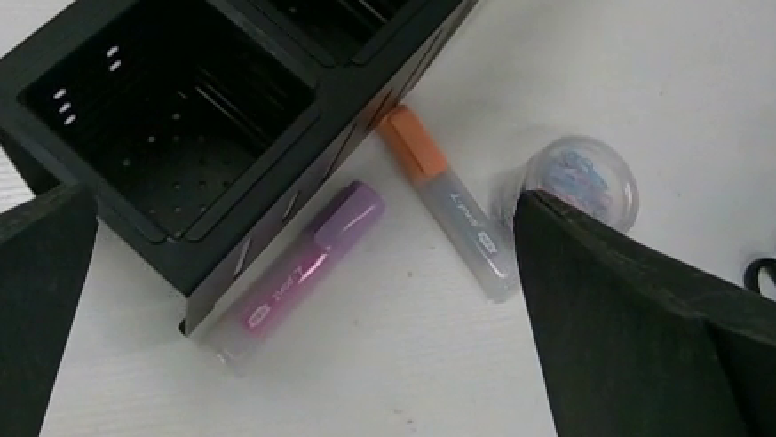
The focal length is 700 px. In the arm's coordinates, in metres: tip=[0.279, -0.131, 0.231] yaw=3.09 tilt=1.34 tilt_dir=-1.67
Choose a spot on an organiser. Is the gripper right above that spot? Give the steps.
Organiser: at (210, 66)
Where the gripper would land: (223, 340)
Offset right in the image ~ -0.019 m
Offset up in the image ~ 0.106 m
Image right, in the arm's axes = (cos(yaw), sin(yaw)) = (cos(3.09), sin(3.09)) = (-0.999, 0.052)
Image up, in the arm's axes = (-sin(yaw), cos(yaw)) = (-0.052, -0.999)
Move = offset right * image right + offset up * image up = -0.019 * (-0.999, 0.052) + 0.106 * (-0.052, -0.999) = (0.013, -0.107) m
Goal = tip + move = (0.279, -0.131) + (0.013, -0.107) = (0.292, -0.238) m
Length of the move = sqrt(0.013**2 + (-0.107)**2) = 0.108 m
Lined up (within 0.02 m)? 0.108 >= 0.02, so no
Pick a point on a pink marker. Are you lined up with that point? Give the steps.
Pink marker: at (308, 262)
Where the gripper would land: (223, 340)
Offset right in the image ~ 0.039 m
Offset up in the image ~ 0.038 m
Image right, in the arm's axes = (cos(yaw), sin(yaw)) = (cos(3.09), sin(3.09)) = (-0.999, 0.052)
Image up, in the arm's axes = (-sin(yaw), cos(yaw)) = (-0.052, -0.999)
Move = offset right * image right + offset up * image up = 0.039 * (-0.999, 0.052) + 0.038 * (-0.052, -0.999) = (-0.041, -0.036) m
Goal = tip + move = (0.279, -0.131) + (-0.041, -0.036) = (0.238, -0.167) m
Length of the move = sqrt((-0.041)**2 + (-0.036)**2) = 0.055 m
Lined up (within 0.02 m)? 0.055 >= 0.02, so no
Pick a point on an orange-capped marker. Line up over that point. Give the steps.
Orange-capped marker: at (441, 199)
Where the gripper would land: (223, 340)
Offset right in the image ~ 0.111 m
Offset up in the image ~ 0.077 m
Image right, in the arm's axes = (cos(yaw), sin(yaw)) = (cos(3.09), sin(3.09)) = (-0.999, 0.052)
Image up, in the arm's axes = (-sin(yaw), cos(yaw)) = (-0.052, -0.999)
Move = offset right * image right + offset up * image up = 0.111 * (-0.999, 0.052) + 0.077 * (-0.052, -0.999) = (-0.115, -0.071) m
Goal = tip + move = (0.279, -0.131) + (-0.115, -0.071) = (0.164, -0.202) m
Length of the move = sqrt((-0.115)**2 + (-0.071)**2) = 0.135 m
Lined up already (within 0.02 m)? 0.135 >= 0.02, so no
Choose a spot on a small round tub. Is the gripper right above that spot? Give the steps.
Small round tub: at (579, 185)
Where the gripper would land: (223, 340)
Offset right in the image ~ 0.174 m
Offset up in the image ~ 0.077 m
Image right, in the arm's axes = (cos(yaw), sin(yaw)) = (cos(3.09), sin(3.09)) = (-0.999, 0.052)
Image up, in the arm's axes = (-sin(yaw), cos(yaw)) = (-0.052, -0.999)
Move = offset right * image right + offset up * image up = 0.174 * (-0.999, 0.052) + 0.077 * (-0.052, -0.999) = (-0.178, -0.068) m
Goal = tip + move = (0.279, -0.131) + (-0.178, -0.068) = (0.101, -0.199) m
Length of the move = sqrt((-0.178)**2 + (-0.068)**2) = 0.191 m
Lined up (within 0.02 m)? 0.191 >= 0.02, so no
